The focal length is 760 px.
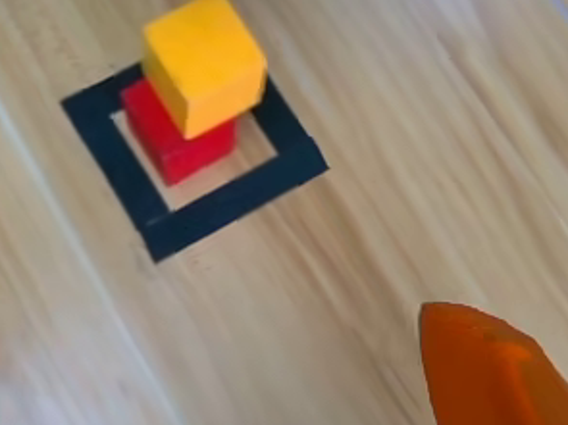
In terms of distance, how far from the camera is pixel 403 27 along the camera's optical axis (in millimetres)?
427

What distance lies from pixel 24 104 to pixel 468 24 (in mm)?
241

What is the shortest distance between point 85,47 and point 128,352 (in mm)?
166

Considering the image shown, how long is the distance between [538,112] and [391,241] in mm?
105

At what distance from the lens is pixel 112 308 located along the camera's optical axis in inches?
14.32

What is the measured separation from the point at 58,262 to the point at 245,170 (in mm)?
106

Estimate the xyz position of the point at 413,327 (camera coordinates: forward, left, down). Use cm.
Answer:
(37.9, -6.2, 5.7)

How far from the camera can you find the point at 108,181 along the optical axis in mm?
383

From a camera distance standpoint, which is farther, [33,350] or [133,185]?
[133,185]

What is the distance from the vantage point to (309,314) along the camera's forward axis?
14.75 inches

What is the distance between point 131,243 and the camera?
1.229 ft

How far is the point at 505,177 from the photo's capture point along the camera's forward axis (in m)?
0.408

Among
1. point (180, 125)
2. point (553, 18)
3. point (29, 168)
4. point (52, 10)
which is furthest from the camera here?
point (553, 18)

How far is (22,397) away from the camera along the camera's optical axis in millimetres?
346

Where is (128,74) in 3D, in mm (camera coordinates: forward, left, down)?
(401, 83, -73)

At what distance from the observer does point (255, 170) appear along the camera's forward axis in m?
0.394

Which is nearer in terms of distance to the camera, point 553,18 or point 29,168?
point 29,168

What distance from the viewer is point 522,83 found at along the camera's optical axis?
1.392 feet

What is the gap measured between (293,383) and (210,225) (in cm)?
8.9

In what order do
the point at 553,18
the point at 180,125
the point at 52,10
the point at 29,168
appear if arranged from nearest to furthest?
the point at 180,125, the point at 29,168, the point at 52,10, the point at 553,18

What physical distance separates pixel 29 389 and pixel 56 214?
8.9 cm

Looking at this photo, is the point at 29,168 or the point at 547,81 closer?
the point at 29,168

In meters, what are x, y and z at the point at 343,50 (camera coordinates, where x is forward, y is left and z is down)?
(0.419, -0.030, -0.085)
